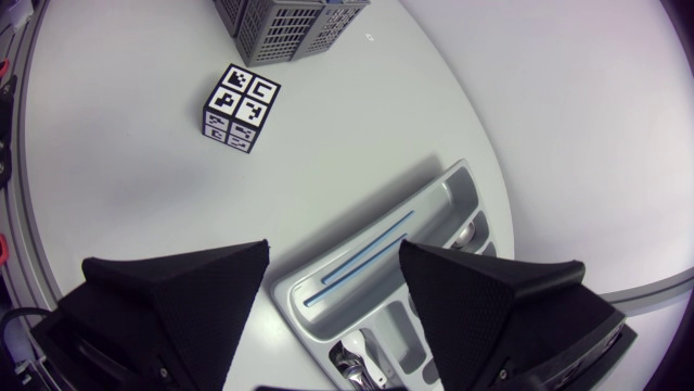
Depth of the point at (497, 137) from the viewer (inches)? 23.1 inches
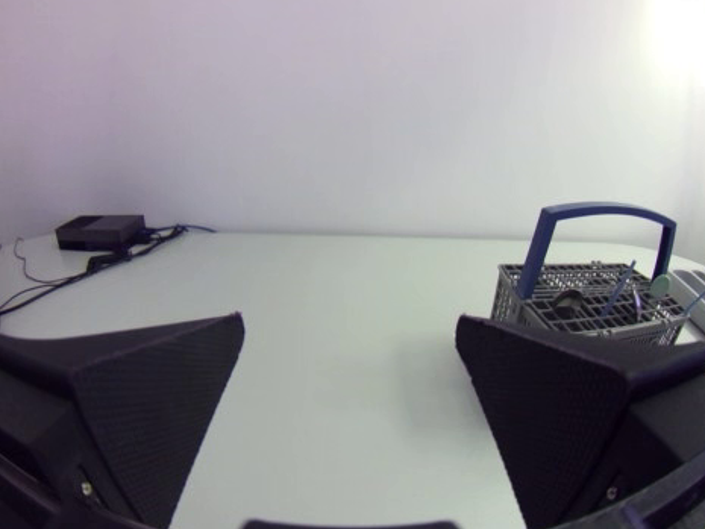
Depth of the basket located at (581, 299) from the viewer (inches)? 11.5 inches
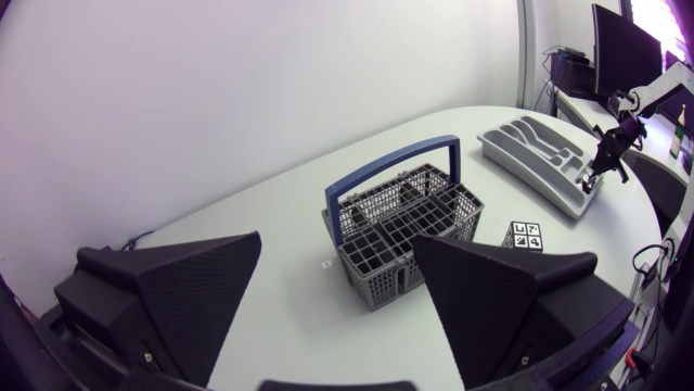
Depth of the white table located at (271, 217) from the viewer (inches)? 23.0 inches
